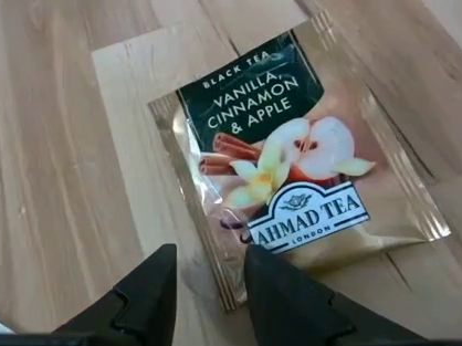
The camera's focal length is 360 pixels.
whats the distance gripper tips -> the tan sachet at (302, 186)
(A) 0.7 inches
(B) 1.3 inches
B
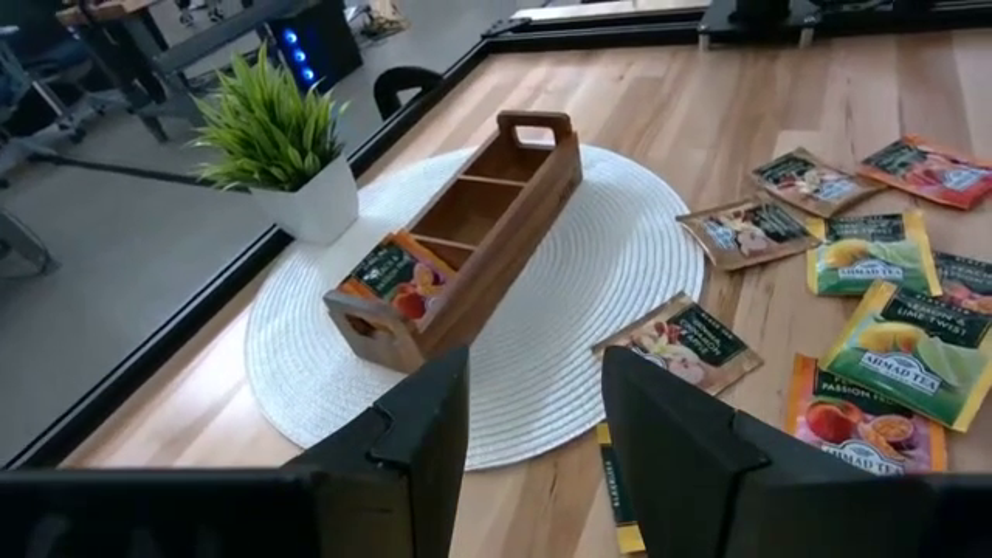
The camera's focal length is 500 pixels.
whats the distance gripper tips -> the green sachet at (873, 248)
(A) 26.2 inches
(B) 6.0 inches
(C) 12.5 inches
C
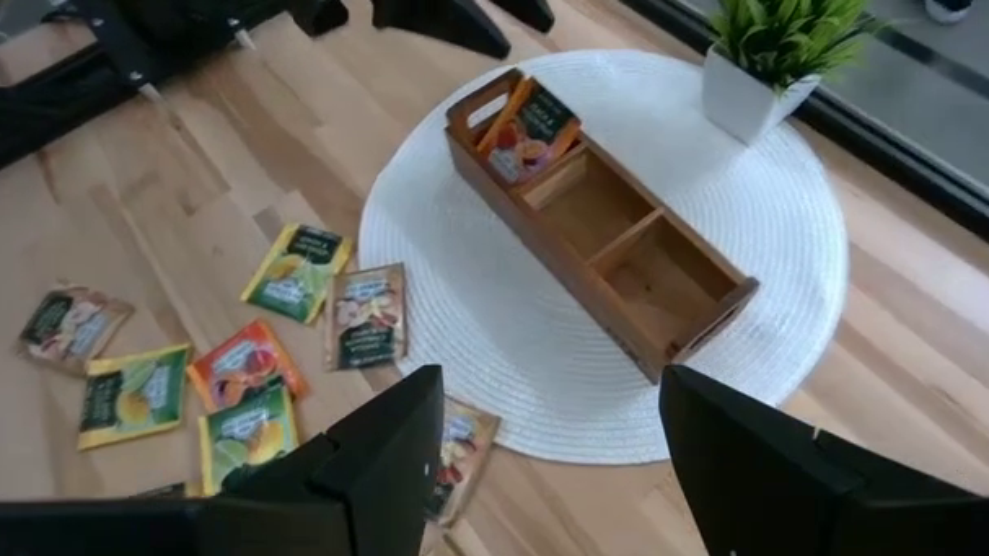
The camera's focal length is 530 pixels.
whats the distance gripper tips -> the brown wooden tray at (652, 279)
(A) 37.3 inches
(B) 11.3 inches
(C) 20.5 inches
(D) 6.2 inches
B
